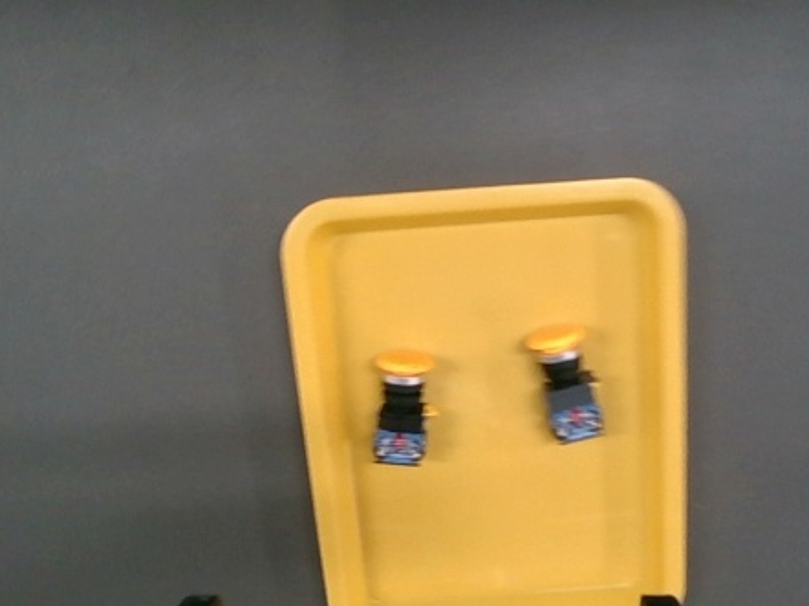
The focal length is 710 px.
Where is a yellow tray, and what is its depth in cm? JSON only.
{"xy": [518, 537], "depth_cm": 54.9}
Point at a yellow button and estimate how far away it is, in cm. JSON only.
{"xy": [555, 339], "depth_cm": 49.2}
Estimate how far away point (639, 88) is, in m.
0.48
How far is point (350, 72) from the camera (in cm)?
47.4
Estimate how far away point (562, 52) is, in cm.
47.2
